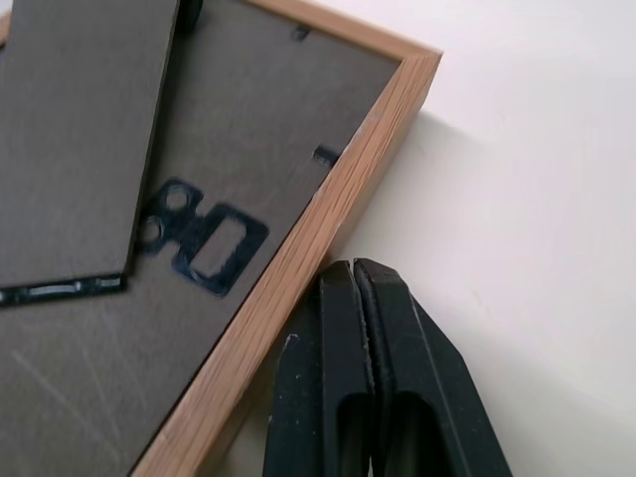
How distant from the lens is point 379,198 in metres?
0.124

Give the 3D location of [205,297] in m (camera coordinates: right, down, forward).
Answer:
(-0.024, 0.013, 0.086)

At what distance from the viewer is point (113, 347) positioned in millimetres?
81

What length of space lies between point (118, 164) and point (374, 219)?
0.073 m

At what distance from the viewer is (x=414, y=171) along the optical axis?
5.11 inches

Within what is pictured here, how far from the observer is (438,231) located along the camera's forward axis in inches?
4.75

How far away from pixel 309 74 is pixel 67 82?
0.228 feet

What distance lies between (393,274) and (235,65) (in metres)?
0.083

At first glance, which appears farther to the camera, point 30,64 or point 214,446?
point 30,64

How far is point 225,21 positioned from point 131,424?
4.74 inches

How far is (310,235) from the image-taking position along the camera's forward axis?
0.290ft

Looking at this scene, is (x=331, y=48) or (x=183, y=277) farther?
(x=331, y=48)

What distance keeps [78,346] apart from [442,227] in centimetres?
10.2

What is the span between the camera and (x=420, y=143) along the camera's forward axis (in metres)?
0.135

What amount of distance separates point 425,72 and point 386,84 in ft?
0.042

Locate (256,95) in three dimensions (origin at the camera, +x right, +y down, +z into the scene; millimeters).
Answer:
(-17, -42, 114)

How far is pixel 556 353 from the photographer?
10.6 cm

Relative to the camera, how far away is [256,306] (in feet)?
0.265

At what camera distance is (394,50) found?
4.66 inches

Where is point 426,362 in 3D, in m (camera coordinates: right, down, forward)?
(0.018, 0.019, 0.061)

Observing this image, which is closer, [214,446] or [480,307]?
[214,446]
